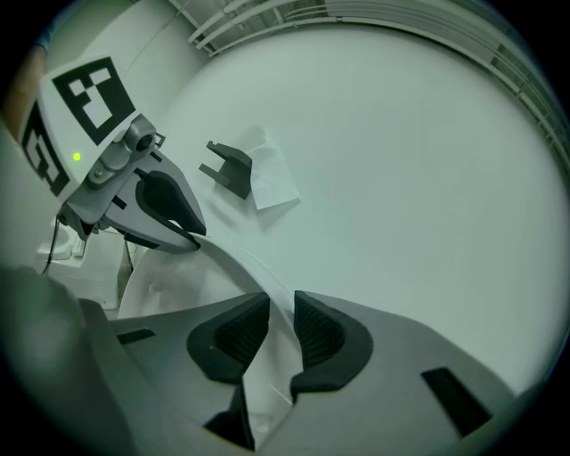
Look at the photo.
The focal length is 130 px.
Q1. I'm trying to figure out if point (158, 235) or point (397, 265) is closer to the camera. Which?
A1. point (158, 235)

Q2. I'm trying to figure out if point (284, 175) or point (351, 274) is closer to the camera. Which?
A2. point (351, 274)

Q3. Tell me the distance from the viewpoint to point (250, 137).
A3. 314 millimeters

